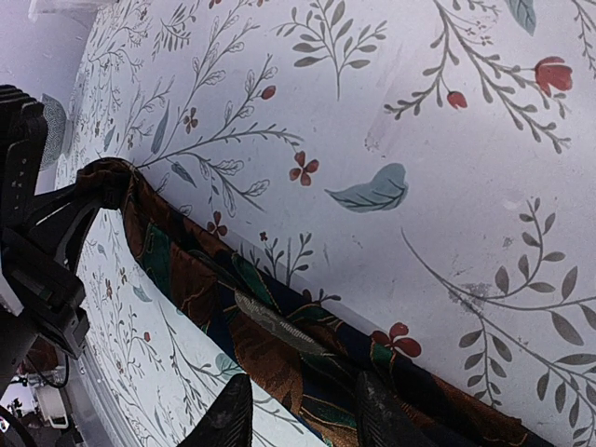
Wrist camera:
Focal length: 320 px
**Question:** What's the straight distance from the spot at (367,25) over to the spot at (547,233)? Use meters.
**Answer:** About 0.088 m.

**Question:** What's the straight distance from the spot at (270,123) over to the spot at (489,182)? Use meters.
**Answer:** About 0.084 m.

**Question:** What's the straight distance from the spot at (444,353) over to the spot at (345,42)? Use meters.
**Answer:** About 0.108 m.

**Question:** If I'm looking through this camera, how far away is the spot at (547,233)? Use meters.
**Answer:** Somewhere near 0.065 m.

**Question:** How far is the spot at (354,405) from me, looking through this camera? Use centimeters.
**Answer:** Somewhere near 9.3 cm.

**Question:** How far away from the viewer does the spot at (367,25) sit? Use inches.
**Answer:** Depth: 3.8 in.

